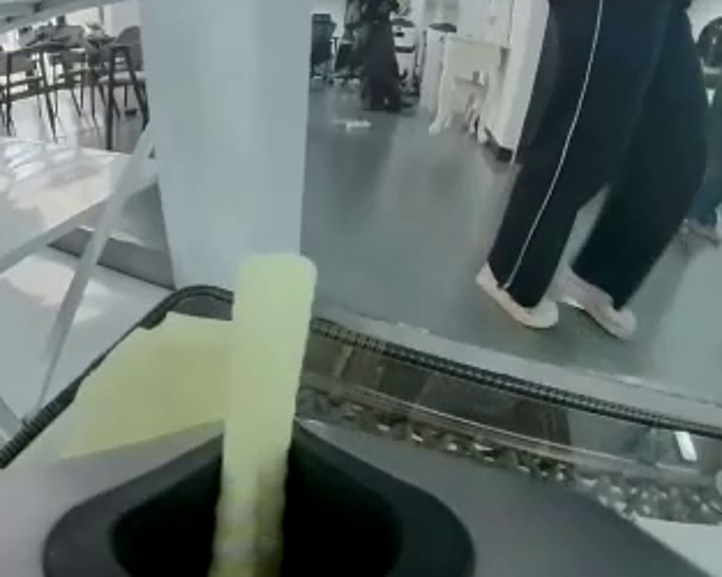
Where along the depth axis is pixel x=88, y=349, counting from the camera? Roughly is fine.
0.76 m
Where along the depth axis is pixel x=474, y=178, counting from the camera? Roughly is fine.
2.08 m
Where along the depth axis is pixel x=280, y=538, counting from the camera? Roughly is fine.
0.09 m
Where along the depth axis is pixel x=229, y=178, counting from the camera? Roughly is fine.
0.57 m
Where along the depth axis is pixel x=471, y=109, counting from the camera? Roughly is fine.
2.72 m
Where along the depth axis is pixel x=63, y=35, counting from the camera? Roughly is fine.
1.76 m
